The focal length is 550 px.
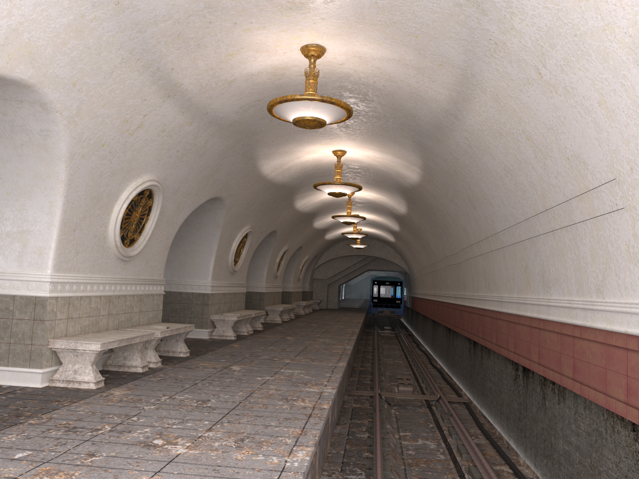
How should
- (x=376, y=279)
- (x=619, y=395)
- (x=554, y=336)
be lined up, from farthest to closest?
(x=376, y=279) → (x=554, y=336) → (x=619, y=395)

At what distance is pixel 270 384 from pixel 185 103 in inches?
144

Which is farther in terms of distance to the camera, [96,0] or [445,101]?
[445,101]

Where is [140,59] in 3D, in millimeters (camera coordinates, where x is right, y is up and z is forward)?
(-1821, 1827, 5616)

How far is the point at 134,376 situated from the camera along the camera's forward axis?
691 cm

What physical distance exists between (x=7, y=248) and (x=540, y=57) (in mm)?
5731

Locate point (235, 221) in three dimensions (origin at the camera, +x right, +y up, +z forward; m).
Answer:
(-1.89, 0.40, 12.47)

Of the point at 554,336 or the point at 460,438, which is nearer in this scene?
the point at 554,336

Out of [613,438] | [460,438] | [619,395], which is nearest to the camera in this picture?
[619,395]

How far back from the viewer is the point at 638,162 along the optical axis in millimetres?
3960

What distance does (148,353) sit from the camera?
7.75 meters

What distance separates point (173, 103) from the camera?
6.77 metres

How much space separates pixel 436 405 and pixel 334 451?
374 centimetres

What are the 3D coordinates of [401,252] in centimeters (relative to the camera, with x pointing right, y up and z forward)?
(409, -64, 2758)

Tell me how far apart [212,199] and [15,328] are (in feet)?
17.5

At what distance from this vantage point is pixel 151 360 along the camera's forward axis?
7.69 meters

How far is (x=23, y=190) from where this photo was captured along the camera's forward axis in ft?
19.8

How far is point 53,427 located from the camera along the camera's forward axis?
4.43 metres

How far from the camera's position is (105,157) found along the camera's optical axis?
21.1 ft

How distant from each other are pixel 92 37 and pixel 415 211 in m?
11.0

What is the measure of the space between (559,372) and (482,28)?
3711 mm

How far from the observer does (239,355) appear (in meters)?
9.36

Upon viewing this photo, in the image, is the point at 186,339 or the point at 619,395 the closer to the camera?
the point at 619,395
